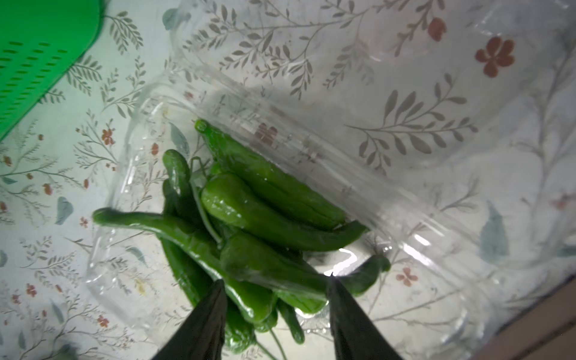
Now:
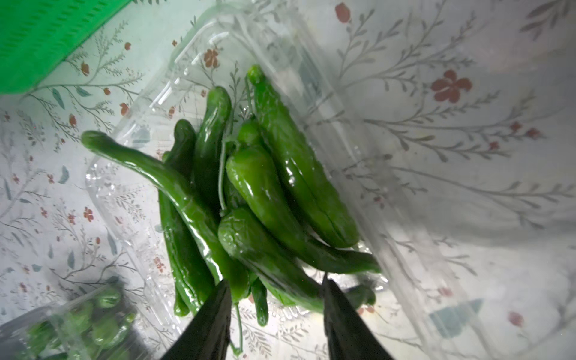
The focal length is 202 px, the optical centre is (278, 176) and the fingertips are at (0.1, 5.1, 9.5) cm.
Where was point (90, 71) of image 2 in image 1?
[12, 161]
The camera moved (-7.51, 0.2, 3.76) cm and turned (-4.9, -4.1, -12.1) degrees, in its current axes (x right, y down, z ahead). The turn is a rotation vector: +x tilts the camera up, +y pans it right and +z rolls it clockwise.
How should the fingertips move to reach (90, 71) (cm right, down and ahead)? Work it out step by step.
In image 1: (12, 161)
Lens distortion: small
With the camera's turn undone = (12, 161) rotated by (4.9, 4.1, 12.1) degrees = (53, 95)
Parallax in x = 53 - 90 = -37 px
Pixels from centre = 53 - 278 = -225 px
Depth = (focal length * move right - pixels from centre * move ahead) / parallax = (202 * (-7.51) - (-225) * 3.76) / (-37) = (-1517.02 - (-846)) / (-37) = -671.02 / (-37) = 18.1 cm
Right of the camera ≈ -16.9 cm
Down from the camera ≈ -8.9 cm
From the fingertips = (right, down, depth) - fingertips = (-16.9, -8.9, 18.1) - (0.1, 5.1, 9.5) = (-17.0, -14.0, 8.6) cm
Is that point where the fingertips would close? no
